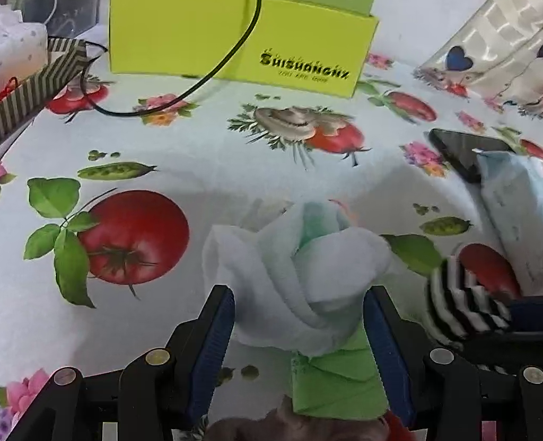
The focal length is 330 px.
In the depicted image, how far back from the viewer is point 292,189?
220mm

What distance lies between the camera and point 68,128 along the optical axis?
22.5cm

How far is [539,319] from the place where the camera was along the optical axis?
0.367ft

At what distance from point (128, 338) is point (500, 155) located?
297mm

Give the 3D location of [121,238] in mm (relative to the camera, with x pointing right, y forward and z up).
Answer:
(-86, 172, -10)

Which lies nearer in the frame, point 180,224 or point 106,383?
point 106,383

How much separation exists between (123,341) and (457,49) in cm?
56.0

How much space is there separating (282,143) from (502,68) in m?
0.445

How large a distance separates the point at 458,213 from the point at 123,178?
0.837 ft

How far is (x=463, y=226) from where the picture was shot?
22.7 centimetres

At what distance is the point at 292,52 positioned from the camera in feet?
0.958

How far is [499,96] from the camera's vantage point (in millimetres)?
462

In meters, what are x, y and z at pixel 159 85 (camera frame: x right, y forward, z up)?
(-0.111, 0.288, 0.131)

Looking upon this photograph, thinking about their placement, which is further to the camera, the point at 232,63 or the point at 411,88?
the point at 411,88

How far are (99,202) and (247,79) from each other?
0.204 m

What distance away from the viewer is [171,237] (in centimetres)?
17.9

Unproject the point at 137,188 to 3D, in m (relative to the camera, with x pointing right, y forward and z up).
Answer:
(-0.087, 0.197, 0.020)

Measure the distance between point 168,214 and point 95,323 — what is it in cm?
7.8

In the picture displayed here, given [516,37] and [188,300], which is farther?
[516,37]

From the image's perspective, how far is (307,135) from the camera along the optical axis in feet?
0.876

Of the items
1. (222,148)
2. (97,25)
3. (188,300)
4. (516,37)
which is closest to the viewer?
(188,300)

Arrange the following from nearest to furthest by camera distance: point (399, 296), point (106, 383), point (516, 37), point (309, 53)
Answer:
point (106, 383) < point (399, 296) < point (309, 53) < point (516, 37)

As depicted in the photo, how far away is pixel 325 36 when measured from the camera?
27.8 cm
